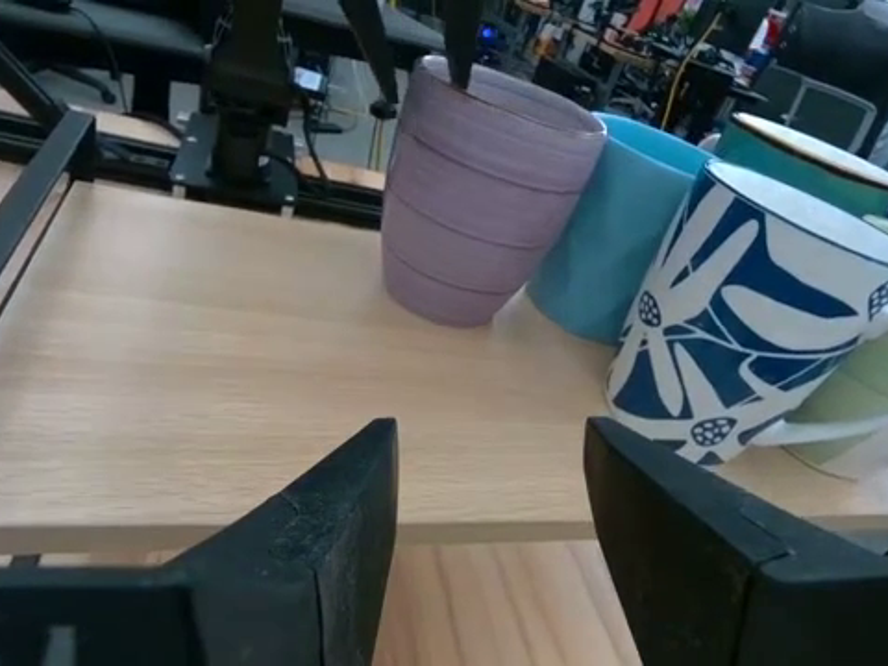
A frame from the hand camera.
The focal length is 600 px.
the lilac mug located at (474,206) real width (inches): 3.1
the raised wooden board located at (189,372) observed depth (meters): 0.211
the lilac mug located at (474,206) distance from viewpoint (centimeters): 24.1
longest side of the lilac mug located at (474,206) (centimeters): 11.7
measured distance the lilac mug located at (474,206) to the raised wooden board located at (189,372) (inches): 4.9
